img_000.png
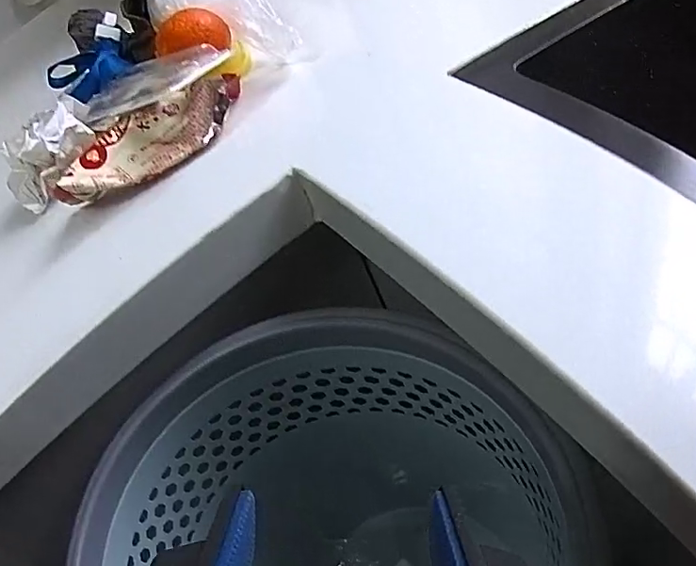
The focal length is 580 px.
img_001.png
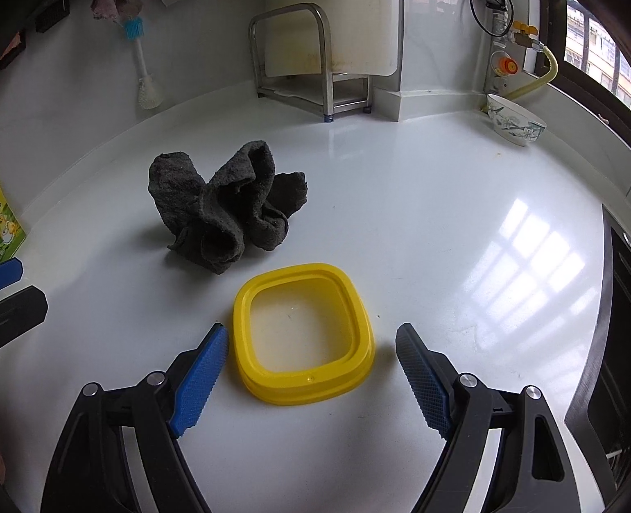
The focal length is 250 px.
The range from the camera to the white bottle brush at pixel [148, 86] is 27.1 cm.
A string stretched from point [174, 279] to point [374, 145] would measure 23.1 cm.
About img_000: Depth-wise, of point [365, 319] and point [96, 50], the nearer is point [365, 319].
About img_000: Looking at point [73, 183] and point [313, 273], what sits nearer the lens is point [73, 183].
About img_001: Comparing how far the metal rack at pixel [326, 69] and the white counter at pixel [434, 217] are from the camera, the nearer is the white counter.
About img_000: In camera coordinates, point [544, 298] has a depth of 18.8 cm.
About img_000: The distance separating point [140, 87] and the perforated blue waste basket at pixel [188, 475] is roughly 23.5 cm.
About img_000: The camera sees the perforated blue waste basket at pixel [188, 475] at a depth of 32.5 cm.
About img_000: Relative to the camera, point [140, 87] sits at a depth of 31.6 cm.
